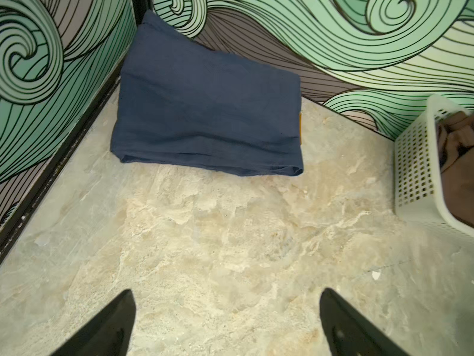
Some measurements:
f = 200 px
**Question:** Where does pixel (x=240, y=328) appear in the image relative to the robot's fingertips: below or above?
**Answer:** Pixel (x=240, y=328) appears below the robot's fingertips in the image.

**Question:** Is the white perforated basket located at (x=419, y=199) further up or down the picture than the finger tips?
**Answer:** In the picture, the white perforated basket located at (x=419, y=199) appears further up.

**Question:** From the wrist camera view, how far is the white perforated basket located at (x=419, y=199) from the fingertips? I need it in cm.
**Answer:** The gap from the gripper tips to the white perforated basket located at (x=419, y=199) is around 43.0 cm.

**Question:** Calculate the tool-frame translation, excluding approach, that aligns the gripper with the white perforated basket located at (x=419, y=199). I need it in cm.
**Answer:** To center the white perforated basket located at (x=419, y=199) on the tool axis, the gripper moves 34.2 cm to the right and 10.3 cm down.

